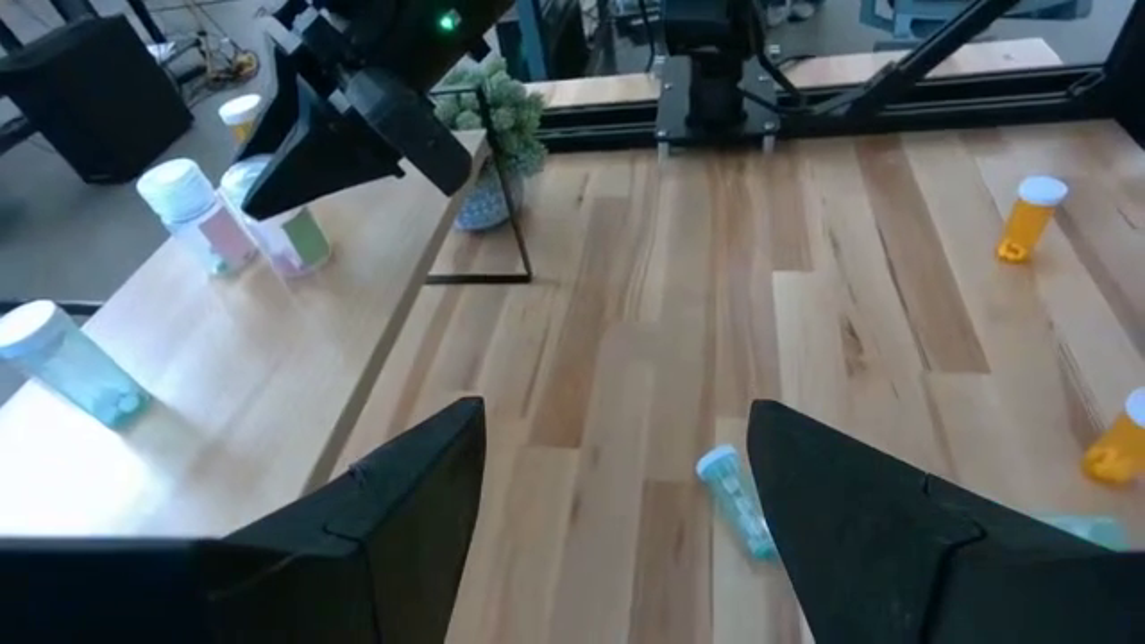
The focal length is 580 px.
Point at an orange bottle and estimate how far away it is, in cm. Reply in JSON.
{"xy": [1043, 190], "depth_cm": 39.9}
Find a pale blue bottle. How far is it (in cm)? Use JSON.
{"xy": [49, 349], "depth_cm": 24.4}
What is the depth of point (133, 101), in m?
2.809
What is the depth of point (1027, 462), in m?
0.333
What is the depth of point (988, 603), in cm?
5.5
